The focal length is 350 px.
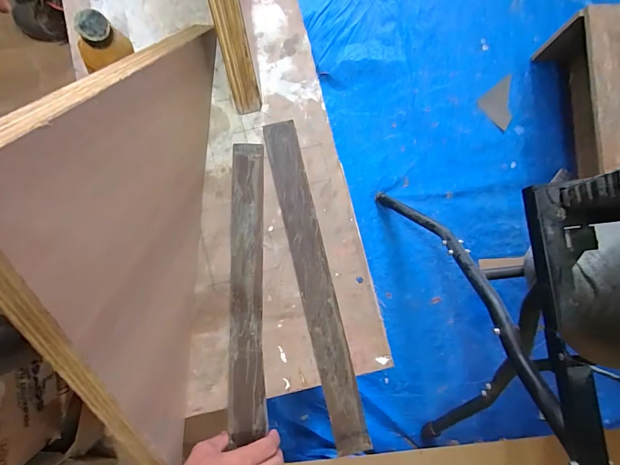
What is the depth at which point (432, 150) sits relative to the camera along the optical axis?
1088 mm

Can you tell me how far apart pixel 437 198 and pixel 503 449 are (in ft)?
2.169

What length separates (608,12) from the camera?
0.887 metres

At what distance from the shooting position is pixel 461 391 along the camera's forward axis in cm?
101.1

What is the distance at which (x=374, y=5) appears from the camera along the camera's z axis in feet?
3.745

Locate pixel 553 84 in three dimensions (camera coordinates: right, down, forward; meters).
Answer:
(0.769, -0.468, 1.094)

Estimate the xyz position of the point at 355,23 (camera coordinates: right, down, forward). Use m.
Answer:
(0.148, -0.677, 1.121)

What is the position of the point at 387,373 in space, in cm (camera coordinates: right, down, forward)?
(22.7, 41.6, 101.9)

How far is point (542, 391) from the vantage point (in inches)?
21.57

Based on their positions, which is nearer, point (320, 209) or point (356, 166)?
point (320, 209)

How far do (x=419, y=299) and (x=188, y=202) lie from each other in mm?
803

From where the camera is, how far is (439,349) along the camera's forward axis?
102.7 centimetres

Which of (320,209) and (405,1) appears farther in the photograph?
(405,1)

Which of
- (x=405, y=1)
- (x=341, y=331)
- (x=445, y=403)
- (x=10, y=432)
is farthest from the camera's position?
(x=405, y=1)

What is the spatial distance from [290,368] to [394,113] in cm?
89.4

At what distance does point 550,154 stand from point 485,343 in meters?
0.604

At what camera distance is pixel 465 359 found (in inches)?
40.32

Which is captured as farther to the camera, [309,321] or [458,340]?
[458,340]

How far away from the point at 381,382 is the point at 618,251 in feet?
2.206

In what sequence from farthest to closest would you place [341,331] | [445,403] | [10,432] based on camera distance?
[445,403], [10,432], [341,331]

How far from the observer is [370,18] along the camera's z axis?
1136 millimetres

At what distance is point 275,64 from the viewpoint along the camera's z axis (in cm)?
50.5

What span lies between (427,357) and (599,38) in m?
0.964
